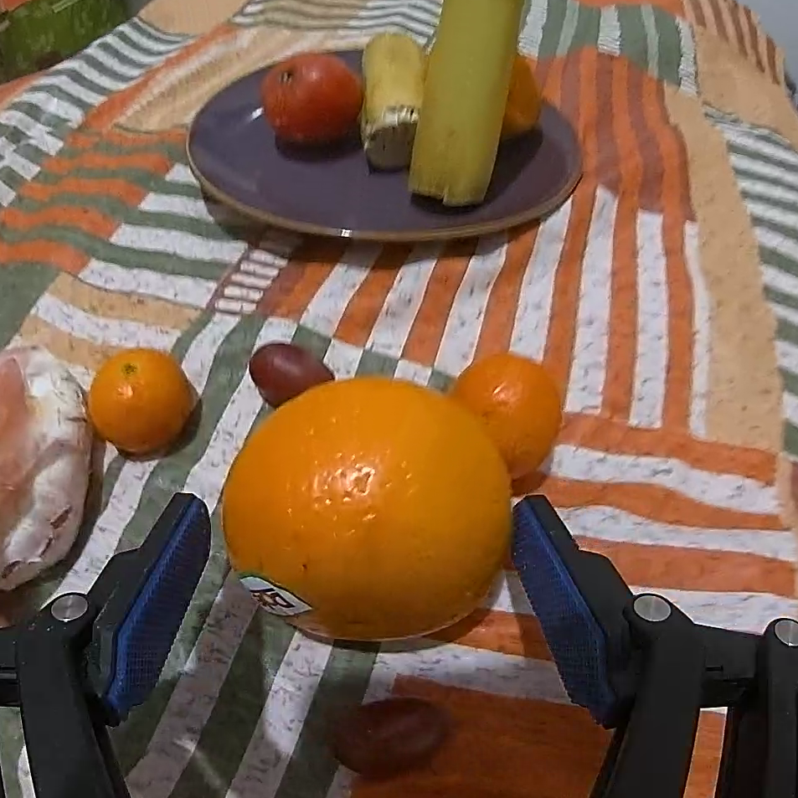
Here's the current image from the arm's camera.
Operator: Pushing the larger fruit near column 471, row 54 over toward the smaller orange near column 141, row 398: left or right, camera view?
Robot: left
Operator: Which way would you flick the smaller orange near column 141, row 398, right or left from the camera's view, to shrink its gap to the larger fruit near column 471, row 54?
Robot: right
